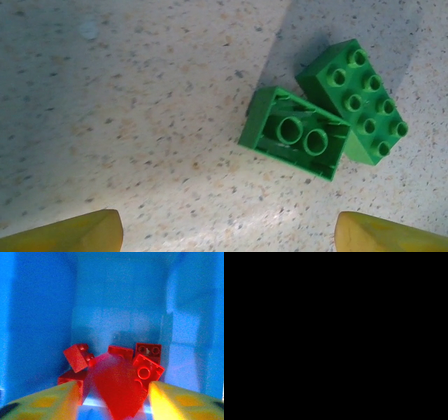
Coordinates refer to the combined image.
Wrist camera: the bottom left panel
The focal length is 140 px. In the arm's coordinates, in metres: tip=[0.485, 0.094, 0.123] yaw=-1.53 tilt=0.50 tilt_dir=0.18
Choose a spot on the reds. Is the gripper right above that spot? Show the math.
Reds: at (78, 357)
Spot straight below the gripper: (119, 364)
Offset right in the picture ≈ -0.050 m
Offset up in the picture ≈ 0.013 m
Picture right, in the arm's axes = (cos(yaw), sin(yaw)) = (cos(-1.53), sin(-1.53)) = (0.041, -0.999)
Picture up, in the arm's axes = (-sin(yaw), cos(yaw)) = (0.999, 0.041)
Move = offset right × picture right + offset up × picture up = -0.050 × (0.041, -0.999) + 0.013 × (0.999, 0.041) = (0.011, 0.050) m
Target = tip + move = (0.485, 0.094) + (0.011, 0.050) = (0.496, 0.144) m
Length of the move = √(0.011² + 0.050²) = 0.051 m
Lined up (within 0.02 m)? 0.051 ≥ 0.02, so no
